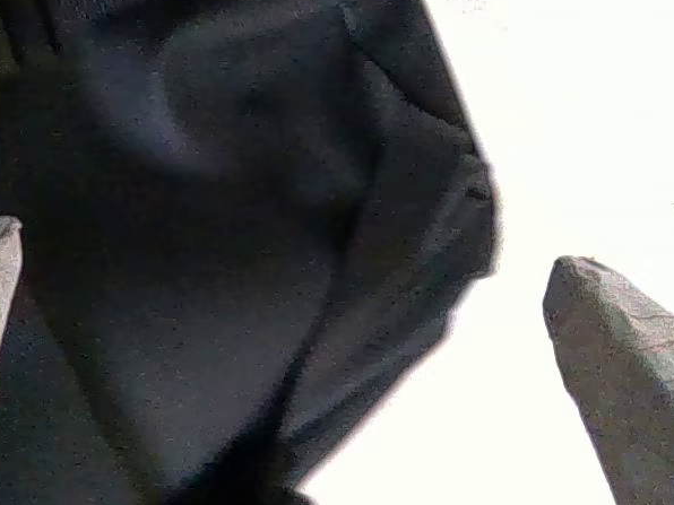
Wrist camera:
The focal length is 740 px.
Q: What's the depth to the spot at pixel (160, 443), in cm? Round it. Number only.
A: 16
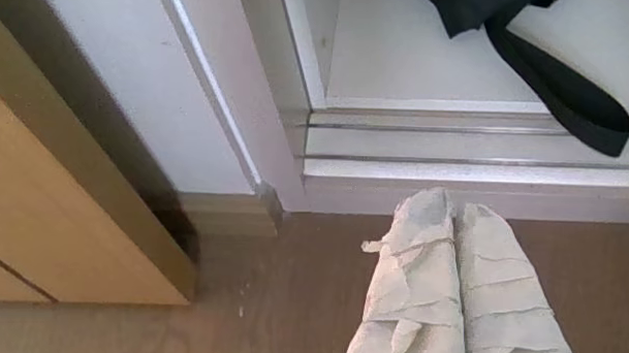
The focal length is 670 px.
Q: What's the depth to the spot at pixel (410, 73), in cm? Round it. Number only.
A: 78
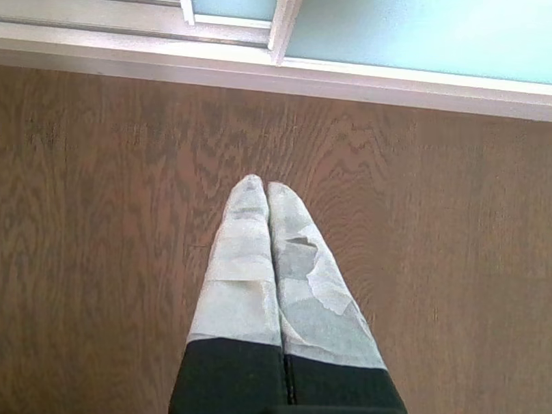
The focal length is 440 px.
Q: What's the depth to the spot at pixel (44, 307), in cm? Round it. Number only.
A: 56
